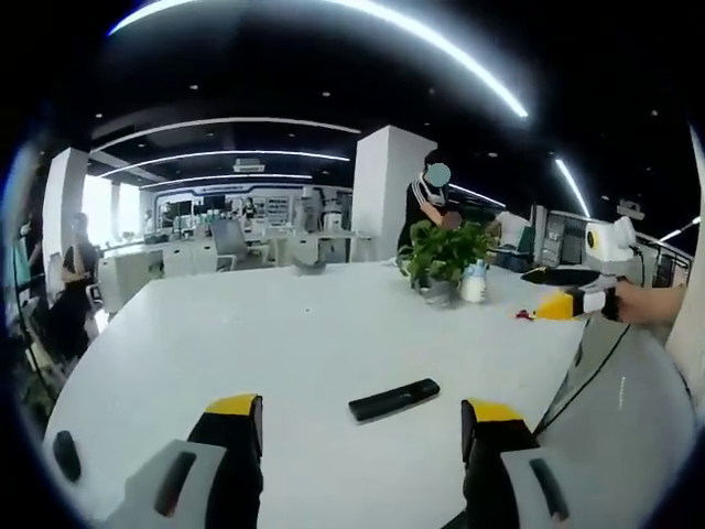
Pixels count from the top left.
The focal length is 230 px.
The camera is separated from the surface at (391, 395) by 0.32 m.
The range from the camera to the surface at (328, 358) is 0.43 m.
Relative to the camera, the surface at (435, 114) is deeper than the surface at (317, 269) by 1.43 m.
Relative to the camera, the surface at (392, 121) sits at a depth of 2.91 m.
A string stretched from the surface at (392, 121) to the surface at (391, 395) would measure 3.75 m.
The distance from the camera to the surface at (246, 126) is 2.87 m.
